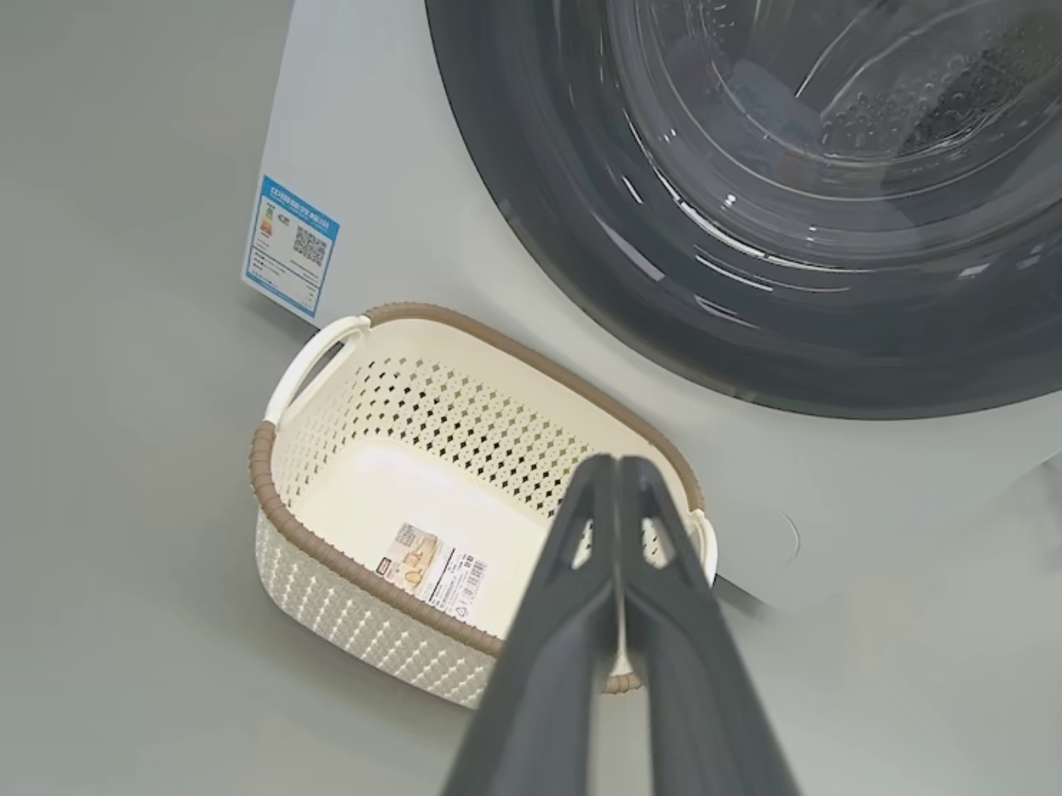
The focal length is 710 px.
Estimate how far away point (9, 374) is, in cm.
45.8
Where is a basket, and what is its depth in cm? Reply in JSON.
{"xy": [420, 451], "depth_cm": 56.1}
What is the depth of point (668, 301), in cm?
44.5
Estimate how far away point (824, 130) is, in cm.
41.4
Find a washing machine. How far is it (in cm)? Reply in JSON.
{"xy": [906, 142], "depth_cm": 40.4}
